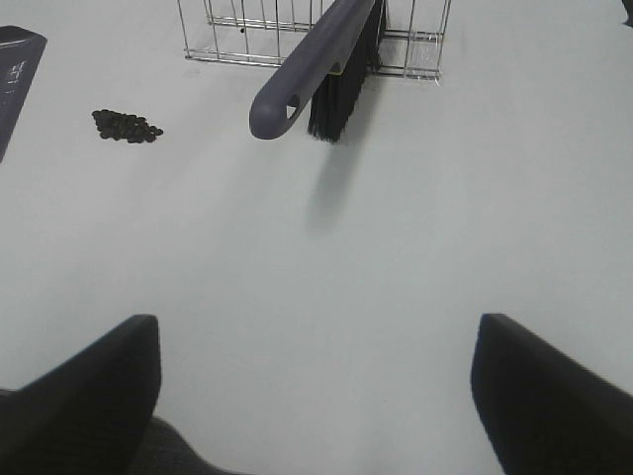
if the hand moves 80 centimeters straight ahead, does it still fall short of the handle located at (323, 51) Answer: No
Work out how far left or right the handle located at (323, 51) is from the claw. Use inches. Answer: Right 0.5 inches
